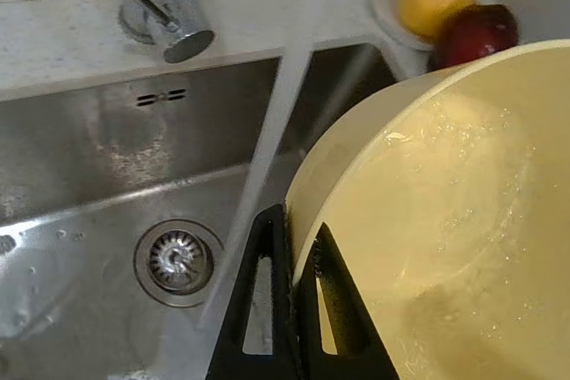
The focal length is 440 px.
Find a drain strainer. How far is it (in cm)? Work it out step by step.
Position in the image: (178, 250)
Endpoints: (161, 302), (188, 220)
Size in the image = sqrt((188 - 161)**2 + (302 - 220)**2) = 86 px
Physical size ~ 11.3 cm
Distance = focal length * physical size / size in the image = 440 * 11.3 / 86 = 57.8 cm
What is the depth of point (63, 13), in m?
0.433
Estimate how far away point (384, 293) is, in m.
0.181
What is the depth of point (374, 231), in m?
0.170
